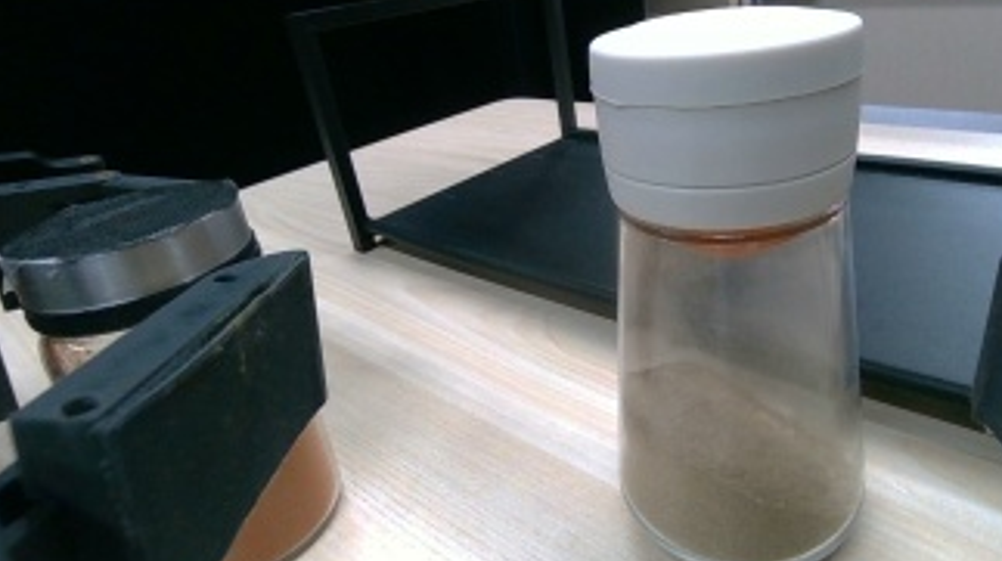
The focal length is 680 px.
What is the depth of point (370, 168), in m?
0.554
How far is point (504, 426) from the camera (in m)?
0.236
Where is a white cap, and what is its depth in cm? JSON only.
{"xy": [727, 122], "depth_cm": 12.8}
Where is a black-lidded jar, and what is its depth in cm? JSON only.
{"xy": [116, 246], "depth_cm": 16.3}
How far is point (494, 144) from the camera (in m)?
0.582
